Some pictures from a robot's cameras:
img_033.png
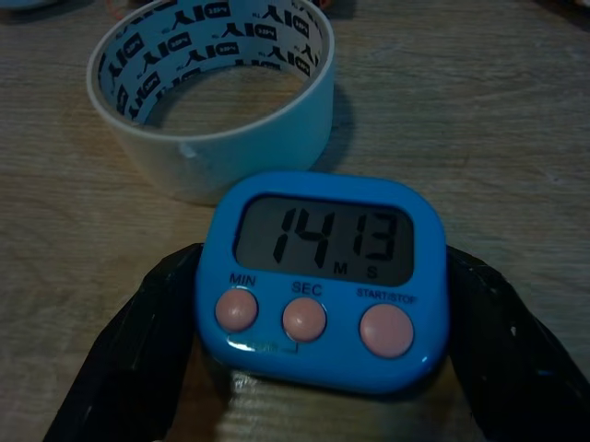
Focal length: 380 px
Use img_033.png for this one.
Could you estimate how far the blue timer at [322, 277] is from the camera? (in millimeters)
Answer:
~89 millimeters
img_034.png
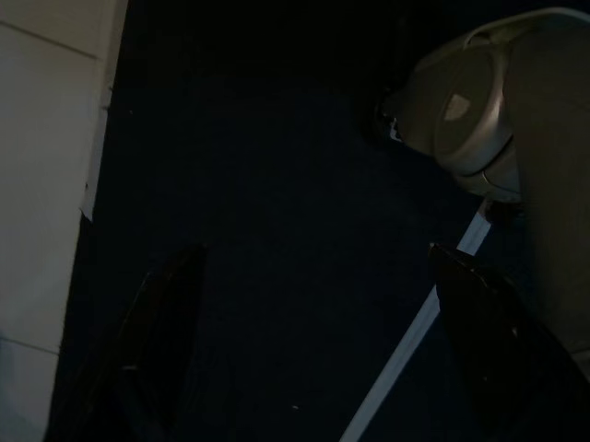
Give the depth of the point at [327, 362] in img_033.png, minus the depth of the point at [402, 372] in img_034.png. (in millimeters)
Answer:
-686 millimeters
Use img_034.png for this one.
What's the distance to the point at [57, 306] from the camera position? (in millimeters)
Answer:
~689 millimeters
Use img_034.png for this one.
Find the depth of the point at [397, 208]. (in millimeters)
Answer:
~638 millimeters
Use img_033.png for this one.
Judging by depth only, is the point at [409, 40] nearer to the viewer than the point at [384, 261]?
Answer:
no
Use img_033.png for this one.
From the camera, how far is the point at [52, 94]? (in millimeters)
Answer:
~174 millimeters
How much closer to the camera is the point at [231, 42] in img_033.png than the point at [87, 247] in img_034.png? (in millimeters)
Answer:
500 millimeters
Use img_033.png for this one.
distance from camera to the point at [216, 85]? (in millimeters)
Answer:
~160 millimeters
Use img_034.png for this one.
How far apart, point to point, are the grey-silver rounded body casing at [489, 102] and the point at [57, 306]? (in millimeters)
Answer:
~769 millimeters
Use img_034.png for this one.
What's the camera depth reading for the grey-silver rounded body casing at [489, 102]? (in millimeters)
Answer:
~200 millimeters
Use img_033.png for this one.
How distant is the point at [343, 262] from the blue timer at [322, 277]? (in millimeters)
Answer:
~6 millimeters
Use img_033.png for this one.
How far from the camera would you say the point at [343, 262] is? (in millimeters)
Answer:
~90 millimeters
